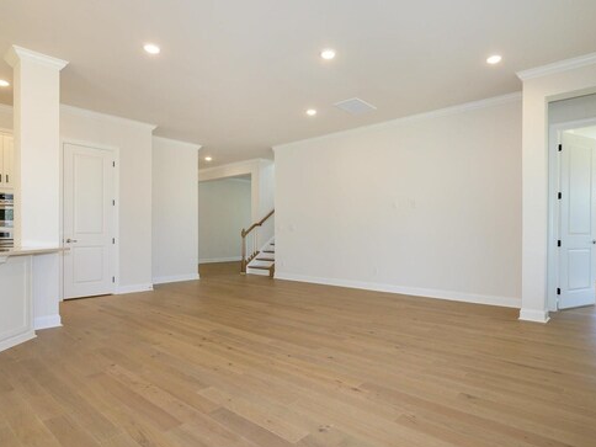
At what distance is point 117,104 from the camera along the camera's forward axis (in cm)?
564

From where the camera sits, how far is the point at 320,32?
3432 mm

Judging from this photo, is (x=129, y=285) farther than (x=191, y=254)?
No

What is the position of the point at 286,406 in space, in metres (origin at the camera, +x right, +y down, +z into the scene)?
(-0.07, 1.19, 2.16)

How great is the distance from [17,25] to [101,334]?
3.18 m

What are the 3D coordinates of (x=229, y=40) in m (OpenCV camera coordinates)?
(-0.69, -1.89, 3.66)

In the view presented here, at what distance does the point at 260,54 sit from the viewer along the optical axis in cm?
393

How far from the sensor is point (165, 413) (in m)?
2.14

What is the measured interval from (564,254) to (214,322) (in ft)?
16.2

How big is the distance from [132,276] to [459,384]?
586cm

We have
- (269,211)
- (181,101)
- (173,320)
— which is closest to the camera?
(173,320)

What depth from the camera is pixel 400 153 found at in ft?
19.9

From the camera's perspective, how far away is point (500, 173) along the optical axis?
16.0ft

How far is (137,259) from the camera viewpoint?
21.4 feet

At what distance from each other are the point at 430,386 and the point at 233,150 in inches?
293

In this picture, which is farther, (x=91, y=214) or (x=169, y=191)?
(x=169, y=191)

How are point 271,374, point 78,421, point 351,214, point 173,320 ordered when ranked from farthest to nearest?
1. point 351,214
2. point 173,320
3. point 271,374
4. point 78,421

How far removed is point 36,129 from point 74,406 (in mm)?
3240

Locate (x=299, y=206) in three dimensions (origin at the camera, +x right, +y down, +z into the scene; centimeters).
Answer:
(7, -38, 779)

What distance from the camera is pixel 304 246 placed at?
7.65m

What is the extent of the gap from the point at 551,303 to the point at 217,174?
909cm

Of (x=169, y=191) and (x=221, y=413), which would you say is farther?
(x=169, y=191)

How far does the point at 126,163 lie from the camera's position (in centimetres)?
643
